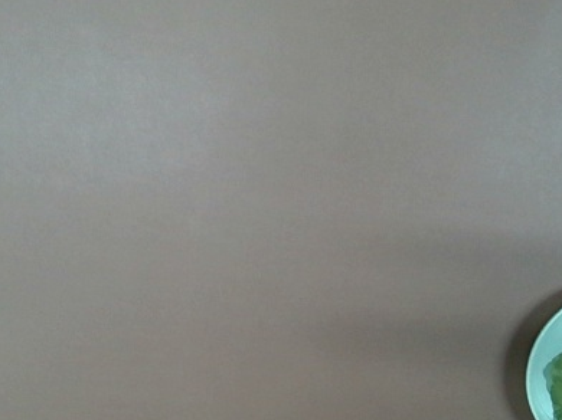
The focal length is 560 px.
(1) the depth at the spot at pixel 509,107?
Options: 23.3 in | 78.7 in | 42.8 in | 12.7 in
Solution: 23.3 in
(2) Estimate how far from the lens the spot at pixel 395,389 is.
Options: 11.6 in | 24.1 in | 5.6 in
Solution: 24.1 in
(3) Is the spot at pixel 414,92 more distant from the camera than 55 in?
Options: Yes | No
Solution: No
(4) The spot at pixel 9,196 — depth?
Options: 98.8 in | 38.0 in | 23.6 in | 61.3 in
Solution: 23.6 in
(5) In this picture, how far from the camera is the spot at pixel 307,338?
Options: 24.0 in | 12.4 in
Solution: 24.0 in
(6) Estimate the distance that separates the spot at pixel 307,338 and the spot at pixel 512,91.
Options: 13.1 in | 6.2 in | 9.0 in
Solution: 13.1 in
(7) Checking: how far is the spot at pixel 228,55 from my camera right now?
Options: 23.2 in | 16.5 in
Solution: 23.2 in
